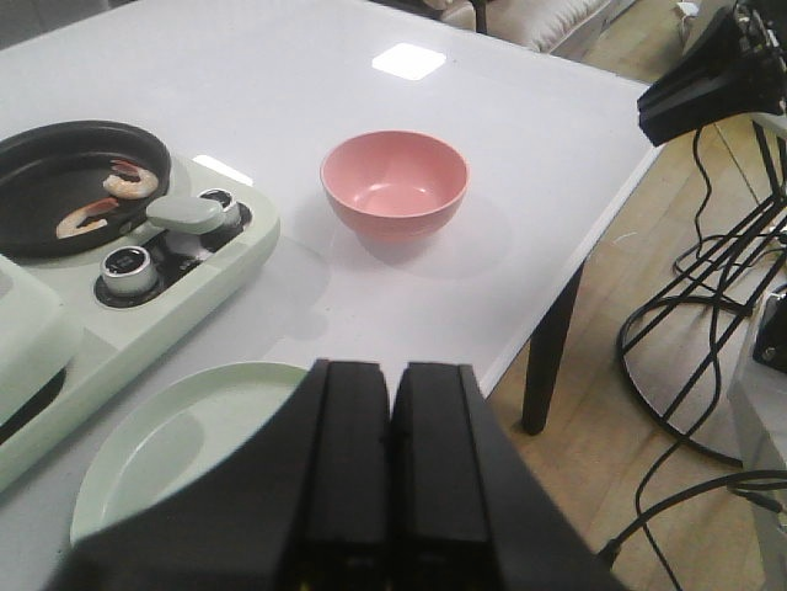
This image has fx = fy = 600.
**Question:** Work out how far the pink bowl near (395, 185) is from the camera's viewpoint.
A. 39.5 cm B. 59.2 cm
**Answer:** B.

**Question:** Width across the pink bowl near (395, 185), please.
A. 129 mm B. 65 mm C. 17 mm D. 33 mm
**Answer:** A.

